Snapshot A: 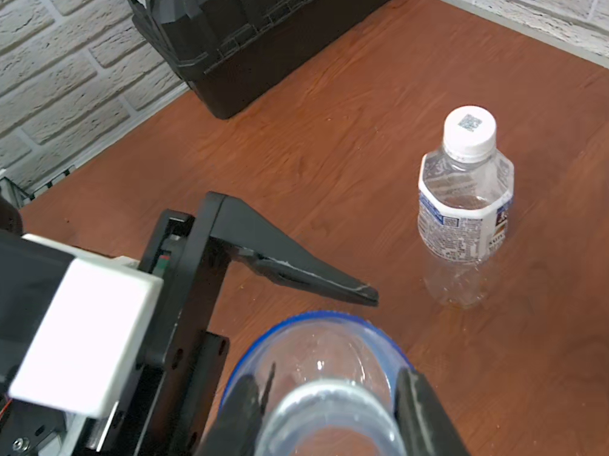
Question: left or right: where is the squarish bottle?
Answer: Right.

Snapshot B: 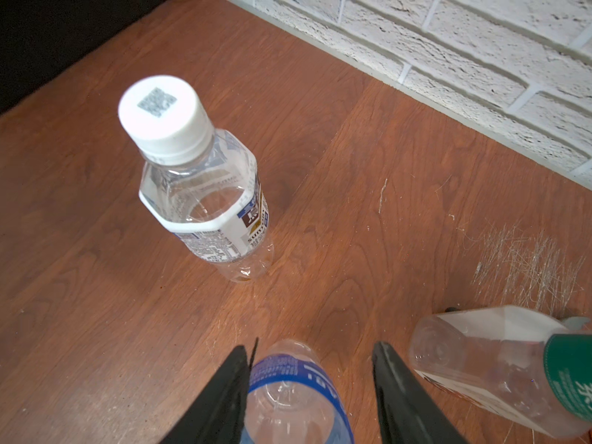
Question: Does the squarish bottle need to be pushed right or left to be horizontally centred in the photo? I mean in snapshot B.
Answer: Right.

